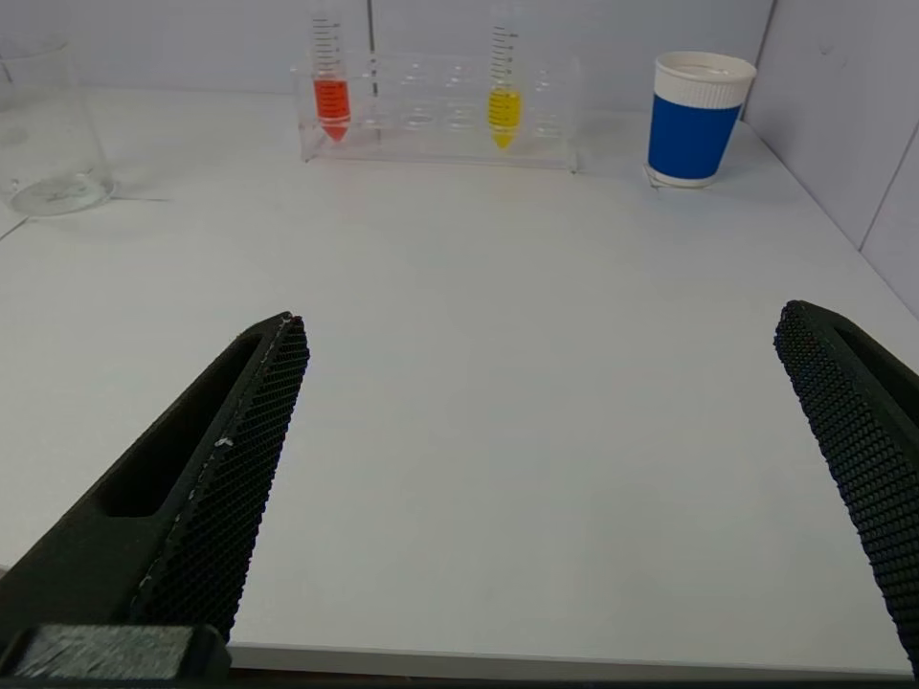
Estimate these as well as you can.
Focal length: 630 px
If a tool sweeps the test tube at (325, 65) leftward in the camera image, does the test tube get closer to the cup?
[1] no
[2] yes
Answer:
1
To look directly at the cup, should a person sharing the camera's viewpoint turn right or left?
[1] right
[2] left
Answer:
1
